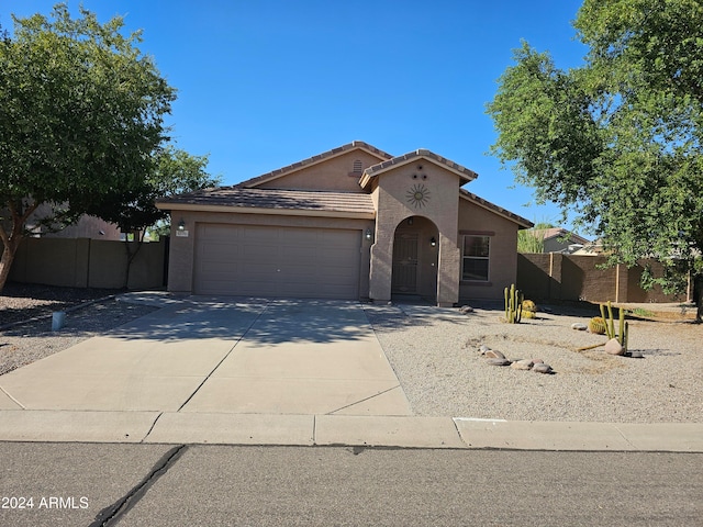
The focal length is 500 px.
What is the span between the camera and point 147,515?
11.7 feet

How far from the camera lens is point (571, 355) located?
9.22m

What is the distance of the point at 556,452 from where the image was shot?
16.3ft

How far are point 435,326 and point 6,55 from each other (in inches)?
436

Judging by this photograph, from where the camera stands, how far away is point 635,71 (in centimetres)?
1272

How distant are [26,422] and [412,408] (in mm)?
4210

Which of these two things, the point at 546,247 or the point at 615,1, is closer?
the point at 615,1

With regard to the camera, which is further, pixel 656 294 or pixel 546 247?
pixel 546 247

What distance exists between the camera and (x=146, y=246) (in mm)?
19422

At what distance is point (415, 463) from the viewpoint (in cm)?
458

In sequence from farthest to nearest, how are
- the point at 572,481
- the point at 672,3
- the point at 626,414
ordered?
the point at 672,3 → the point at 626,414 → the point at 572,481

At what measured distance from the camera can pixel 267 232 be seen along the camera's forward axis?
16.2 meters

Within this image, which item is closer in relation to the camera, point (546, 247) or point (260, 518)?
point (260, 518)

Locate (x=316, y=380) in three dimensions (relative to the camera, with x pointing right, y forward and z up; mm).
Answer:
(-490, 7117, -1657)

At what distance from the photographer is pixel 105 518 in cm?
351

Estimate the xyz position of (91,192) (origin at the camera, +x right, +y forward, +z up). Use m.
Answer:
(-7.41, 14.32, 2.02)

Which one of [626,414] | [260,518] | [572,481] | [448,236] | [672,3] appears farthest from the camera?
[448,236]

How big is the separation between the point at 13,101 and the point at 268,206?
7.09 metres

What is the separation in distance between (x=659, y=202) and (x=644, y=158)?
113 centimetres

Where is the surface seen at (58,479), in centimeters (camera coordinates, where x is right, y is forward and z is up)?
(-237, 407, -175)

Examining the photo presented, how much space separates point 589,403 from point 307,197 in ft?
40.9

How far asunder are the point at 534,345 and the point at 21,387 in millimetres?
8699

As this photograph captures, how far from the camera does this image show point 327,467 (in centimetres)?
444
